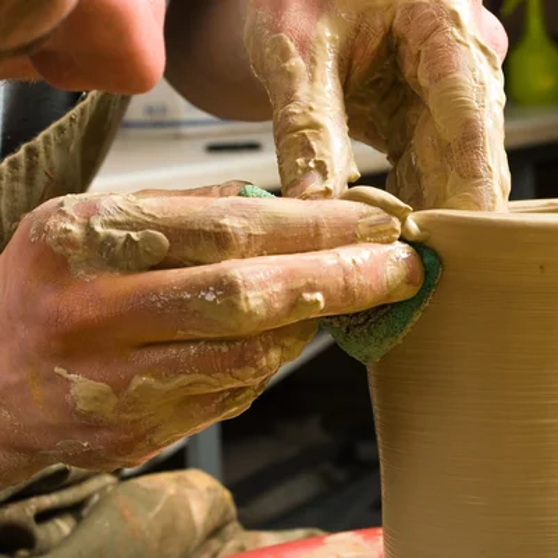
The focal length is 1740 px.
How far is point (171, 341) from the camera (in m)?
0.452
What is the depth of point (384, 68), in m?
0.598
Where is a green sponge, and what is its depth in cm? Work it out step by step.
Location: (377, 319)
Opposite edges: (238, 194), (408, 331)
Span in pixels = √((408 - 238)² + (331 - 194)²) = 218 px
Actual span ≈ 6.4 cm
Depth = focal length · actual span / span in pixels = 1740 · 6.4 / 218 = 51.1 cm
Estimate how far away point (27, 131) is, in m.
0.667
